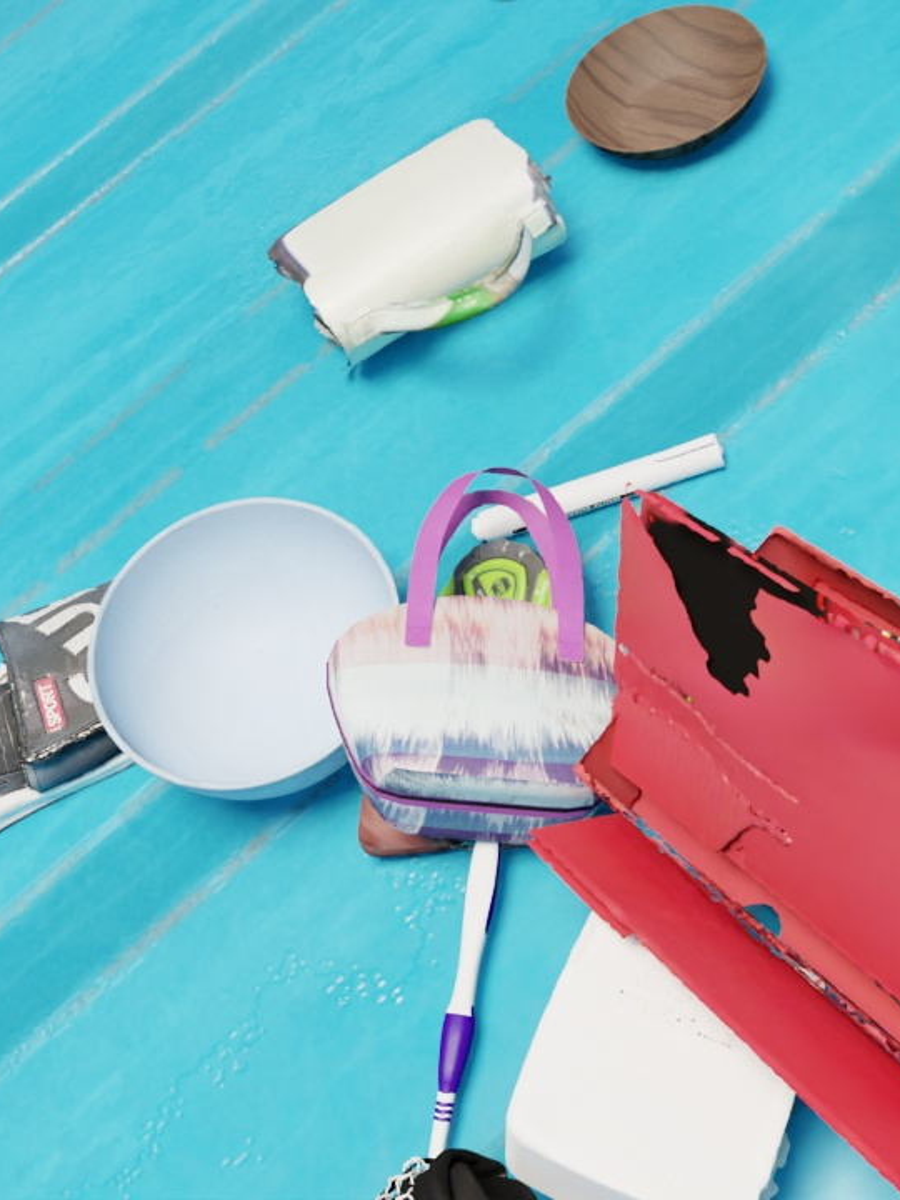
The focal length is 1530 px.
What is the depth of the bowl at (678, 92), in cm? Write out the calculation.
Opposite edges: (568, 82), (762, 82)
Real size ≈ 11.4 cm
Size in pixels = 762 - 568 = 194 px
Distance = focal length × real size / size in pixels = 1530 × 11.4 / 194 = 89.9 cm
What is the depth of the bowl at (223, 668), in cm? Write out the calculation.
Opposite edges: (101, 600), (397, 598)
Real size ≈ 14.3 cm
Size in pixels = √((397 - 101)² + (600 - 598)²) = 296 px
Distance = focal length × real size / size in pixels = 1530 × 14.3 / 296 = 73.9 cm
